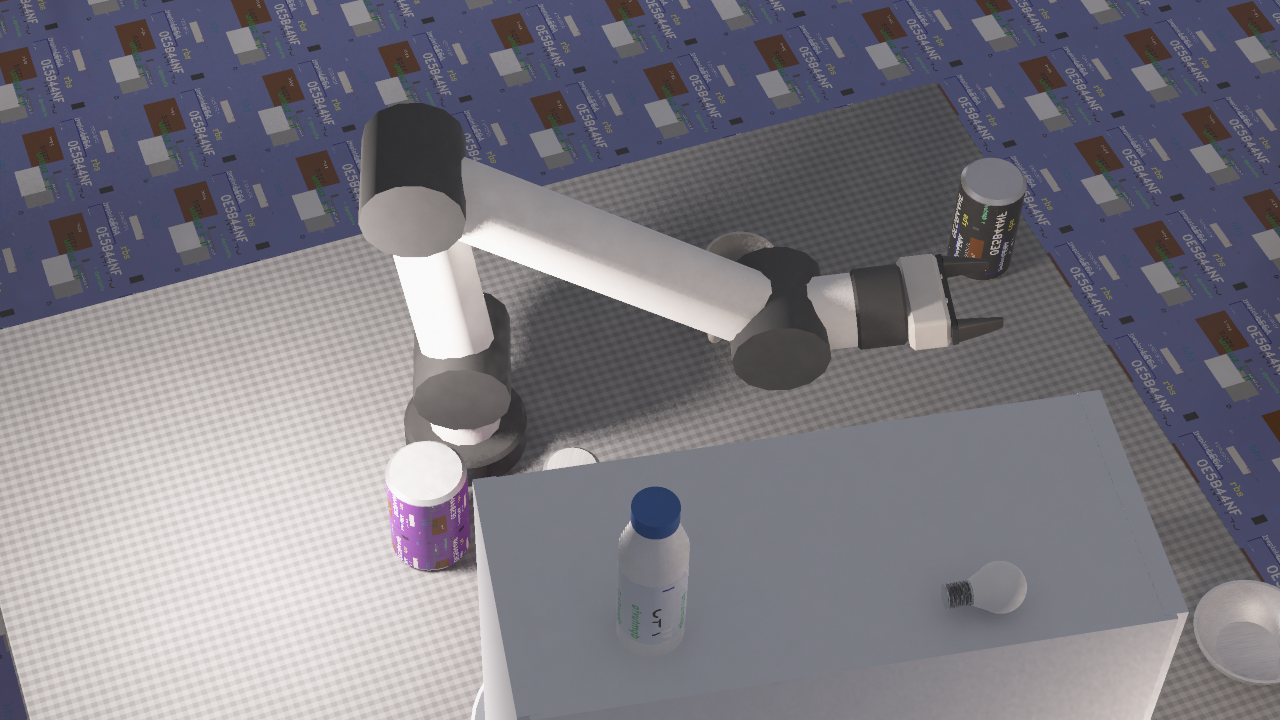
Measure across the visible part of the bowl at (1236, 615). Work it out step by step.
Actual span ≈ 9.4 cm
Endpoints: (1236, 580), (1236, 680)
Span in the image = 680 - 580 = 100 px
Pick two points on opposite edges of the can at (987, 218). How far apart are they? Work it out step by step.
Actual span ≈ 6.4 cm
Endpoints: (954, 212), (1017, 225)
Span in the image = √((1017 - 954)² + (225 - 212)²) = 64 px
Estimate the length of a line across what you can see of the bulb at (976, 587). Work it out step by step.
Actual span ≈ 5.4 cm
Endpoints: (941, 587), (1026, 587)
Span in the image = 1026 - 941 = 85 px
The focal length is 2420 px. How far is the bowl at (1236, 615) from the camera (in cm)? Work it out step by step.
Distance = focal length × actual span / span in the image = 2420 × 9.4 / 100 = 227.5 cm
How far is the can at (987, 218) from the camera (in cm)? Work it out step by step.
Distance = focal length × actual span / span in the image = 2420 × 6.4 / 64 = 242.0 cm
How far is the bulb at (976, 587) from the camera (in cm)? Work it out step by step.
Distance = focal length × actual span / span in the image = 2420 × 5.4 / 85 = 153.7 cm
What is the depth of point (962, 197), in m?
2.425
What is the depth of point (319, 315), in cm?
244.8
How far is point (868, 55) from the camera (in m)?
3.788
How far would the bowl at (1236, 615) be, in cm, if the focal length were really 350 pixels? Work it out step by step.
Distance = focal length × actual span / span in the image = 350 × 9.4 / 100 = 32.9 cm
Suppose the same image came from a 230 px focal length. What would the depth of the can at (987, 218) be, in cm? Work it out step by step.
Distance = focal length × actual span / span in the image = 230 × 6.4 / 64 = 23.0 cm
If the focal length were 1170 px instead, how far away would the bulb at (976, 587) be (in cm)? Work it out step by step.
Distance = focal length × actual span / span in the image = 1170 × 5.4 / 85 = 74.3 cm
